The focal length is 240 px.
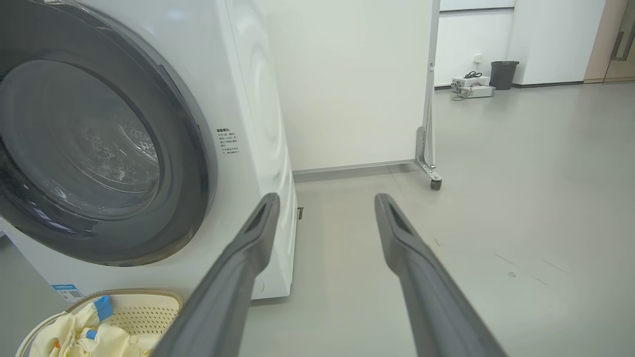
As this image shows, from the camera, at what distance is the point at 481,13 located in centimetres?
245.1

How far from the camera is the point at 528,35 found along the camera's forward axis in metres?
2.25

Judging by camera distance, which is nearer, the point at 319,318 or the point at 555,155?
the point at 319,318

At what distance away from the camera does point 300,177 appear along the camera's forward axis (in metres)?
1.29

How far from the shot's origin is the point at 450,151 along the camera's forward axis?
1.38 metres

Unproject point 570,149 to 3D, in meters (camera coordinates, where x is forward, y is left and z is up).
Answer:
(1.247, -1.362, 0.247)

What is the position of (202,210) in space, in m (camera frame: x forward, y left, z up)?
(0.418, 0.196, -0.024)

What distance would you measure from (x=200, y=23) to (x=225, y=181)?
24.2 cm

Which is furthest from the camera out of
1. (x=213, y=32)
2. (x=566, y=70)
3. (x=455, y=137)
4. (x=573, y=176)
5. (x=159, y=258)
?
(x=566, y=70)

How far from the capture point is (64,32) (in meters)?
0.30

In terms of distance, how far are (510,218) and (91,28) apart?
3.755 feet

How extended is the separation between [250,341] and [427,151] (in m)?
1.02

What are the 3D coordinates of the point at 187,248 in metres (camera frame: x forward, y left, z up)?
(0.525, 0.278, -0.113)

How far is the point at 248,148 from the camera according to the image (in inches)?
16.58

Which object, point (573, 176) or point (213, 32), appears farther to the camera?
point (573, 176)

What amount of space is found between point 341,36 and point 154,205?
2.715ft

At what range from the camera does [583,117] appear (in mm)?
1662

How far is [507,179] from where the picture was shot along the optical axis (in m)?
1.06

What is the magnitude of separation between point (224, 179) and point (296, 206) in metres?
0.55

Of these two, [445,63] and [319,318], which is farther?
[445,63]

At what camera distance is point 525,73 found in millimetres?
2365

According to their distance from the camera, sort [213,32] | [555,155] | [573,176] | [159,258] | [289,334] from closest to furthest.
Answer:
[213,32] → [159,258] → [289,334] → [573,176] → [555,155]

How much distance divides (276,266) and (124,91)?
0.42m
